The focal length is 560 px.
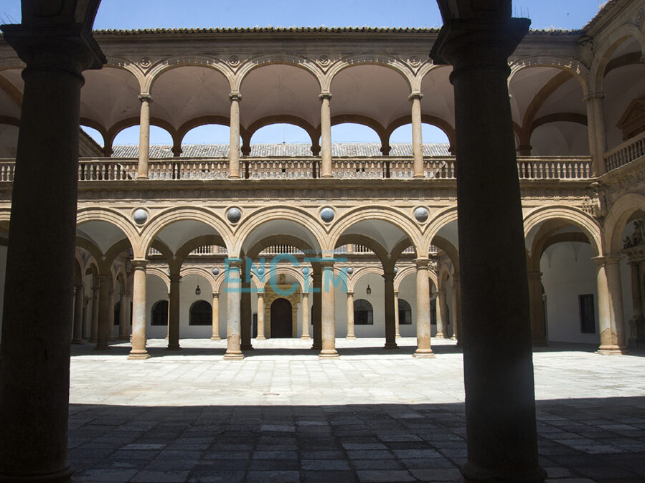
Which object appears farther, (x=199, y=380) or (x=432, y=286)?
(x=432, y=286)

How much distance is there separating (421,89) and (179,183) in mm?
8537

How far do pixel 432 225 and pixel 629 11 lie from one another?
7.40 m

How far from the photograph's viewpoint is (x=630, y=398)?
788 cm

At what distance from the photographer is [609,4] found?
50.6 feet

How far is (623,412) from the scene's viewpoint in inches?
268

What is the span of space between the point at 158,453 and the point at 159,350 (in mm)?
15637

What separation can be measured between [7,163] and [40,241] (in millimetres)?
15191

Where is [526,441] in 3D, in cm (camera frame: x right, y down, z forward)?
(109, 107, 308)

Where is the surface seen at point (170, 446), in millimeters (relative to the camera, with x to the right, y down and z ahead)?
(-1359, 1829, 4933)

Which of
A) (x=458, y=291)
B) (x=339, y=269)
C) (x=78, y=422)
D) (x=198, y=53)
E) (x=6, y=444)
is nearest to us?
(x=6, y=444)

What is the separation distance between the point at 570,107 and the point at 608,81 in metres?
1.73

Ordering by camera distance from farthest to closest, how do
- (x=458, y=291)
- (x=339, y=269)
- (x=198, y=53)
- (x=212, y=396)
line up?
(x=339, y=269) → (x=458, y=291) → (x=198, y=53) → (x=212, y=396)

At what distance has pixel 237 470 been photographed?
13.6 ft

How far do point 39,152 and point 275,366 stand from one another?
10.7 meters

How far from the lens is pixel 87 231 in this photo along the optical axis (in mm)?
18700

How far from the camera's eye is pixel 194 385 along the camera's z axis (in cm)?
966

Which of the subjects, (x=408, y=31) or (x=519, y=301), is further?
(x=408, y=31)

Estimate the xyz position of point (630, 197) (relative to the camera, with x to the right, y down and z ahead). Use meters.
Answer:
(8.05, -1.16, 15.31)

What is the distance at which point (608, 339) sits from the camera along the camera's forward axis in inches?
632

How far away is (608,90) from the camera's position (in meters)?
19.4

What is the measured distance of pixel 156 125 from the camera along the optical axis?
19.9m

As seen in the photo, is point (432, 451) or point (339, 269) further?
point (339, 269)
